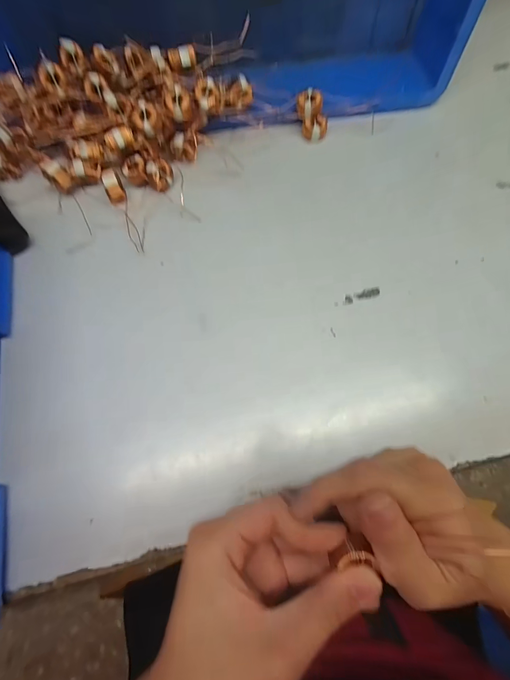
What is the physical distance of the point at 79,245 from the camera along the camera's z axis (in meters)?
0.304

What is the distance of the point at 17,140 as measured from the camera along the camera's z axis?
30.5 cm

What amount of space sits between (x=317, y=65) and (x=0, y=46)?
0.303 meters

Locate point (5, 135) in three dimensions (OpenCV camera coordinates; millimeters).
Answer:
(-225, -184, 299)

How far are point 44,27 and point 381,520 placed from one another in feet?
1.507

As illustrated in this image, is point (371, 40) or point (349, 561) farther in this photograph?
point (371, 40)

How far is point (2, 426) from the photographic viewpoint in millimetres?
255

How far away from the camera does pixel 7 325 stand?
277 millimetres

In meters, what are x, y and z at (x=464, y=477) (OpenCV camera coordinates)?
(0.575, 0.376, 0.908)

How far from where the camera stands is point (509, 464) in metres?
0.932

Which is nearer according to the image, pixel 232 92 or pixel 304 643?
pixel 304 643

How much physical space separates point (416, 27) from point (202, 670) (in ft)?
1.726

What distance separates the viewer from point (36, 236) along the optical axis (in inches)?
12.05

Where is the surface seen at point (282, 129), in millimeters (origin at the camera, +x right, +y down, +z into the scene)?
(28, -213, 335)

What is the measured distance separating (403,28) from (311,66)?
9.5 cm

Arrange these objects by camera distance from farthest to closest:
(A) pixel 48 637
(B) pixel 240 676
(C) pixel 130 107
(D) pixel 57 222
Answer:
1. (A) pixel 48 637
2. (D) pixel 57 222
3. (C) pixel 130 107
4. (B) pixel 240 676

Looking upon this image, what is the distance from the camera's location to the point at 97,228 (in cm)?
30.7

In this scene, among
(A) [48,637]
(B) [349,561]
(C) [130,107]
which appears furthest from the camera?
(A) [48,637]

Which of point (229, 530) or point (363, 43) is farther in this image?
point (363, 43)

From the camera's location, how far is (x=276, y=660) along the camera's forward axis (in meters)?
0.141

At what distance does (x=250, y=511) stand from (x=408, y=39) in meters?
0.460

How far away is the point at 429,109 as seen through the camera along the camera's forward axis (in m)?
0.342

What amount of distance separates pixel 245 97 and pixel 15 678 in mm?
1220
